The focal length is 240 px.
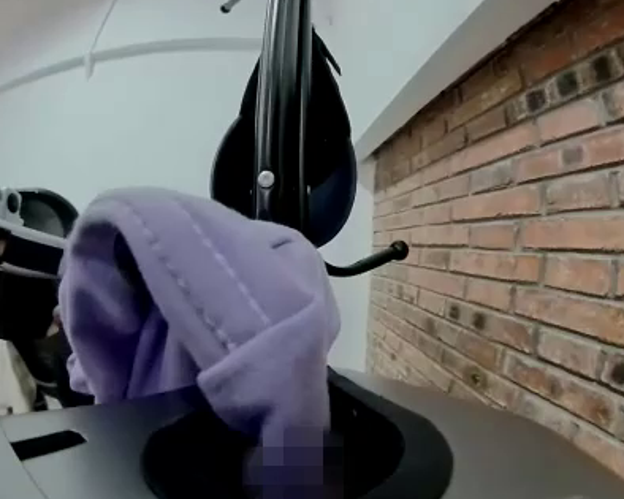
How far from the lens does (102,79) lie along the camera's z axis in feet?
2.978

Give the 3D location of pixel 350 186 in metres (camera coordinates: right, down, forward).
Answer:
(0.037, -0.059, 0.220)

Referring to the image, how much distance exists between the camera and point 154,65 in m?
0.952

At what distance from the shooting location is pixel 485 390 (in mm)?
373

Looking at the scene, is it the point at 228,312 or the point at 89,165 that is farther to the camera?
the point at 89,165

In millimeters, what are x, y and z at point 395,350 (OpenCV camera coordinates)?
(275, 332, 734)

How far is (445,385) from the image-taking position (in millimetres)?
486

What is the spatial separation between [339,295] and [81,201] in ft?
4.449

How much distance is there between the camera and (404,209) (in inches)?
29.14

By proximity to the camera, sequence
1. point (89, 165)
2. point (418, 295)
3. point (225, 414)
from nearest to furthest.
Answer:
point (225, 414), point (418, 295), point (89, 165)

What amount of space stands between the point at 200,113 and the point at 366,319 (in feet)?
4.010

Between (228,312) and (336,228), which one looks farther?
(336,228)

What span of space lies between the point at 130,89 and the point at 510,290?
1709 mm

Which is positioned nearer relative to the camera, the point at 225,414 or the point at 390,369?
the point at 225,414

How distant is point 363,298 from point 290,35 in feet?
3.066

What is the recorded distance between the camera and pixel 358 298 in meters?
0.985

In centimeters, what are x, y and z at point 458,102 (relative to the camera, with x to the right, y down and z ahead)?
(35.3, -35.0, 47.4)

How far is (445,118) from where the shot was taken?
20.74 inches

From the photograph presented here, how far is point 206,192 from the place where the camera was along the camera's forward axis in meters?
0.997

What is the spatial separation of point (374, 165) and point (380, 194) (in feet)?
0.474

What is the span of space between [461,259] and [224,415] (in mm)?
561

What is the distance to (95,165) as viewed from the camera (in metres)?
0.915

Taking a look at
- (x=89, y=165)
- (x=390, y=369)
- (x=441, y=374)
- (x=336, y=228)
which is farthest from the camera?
(x=89, y=165)
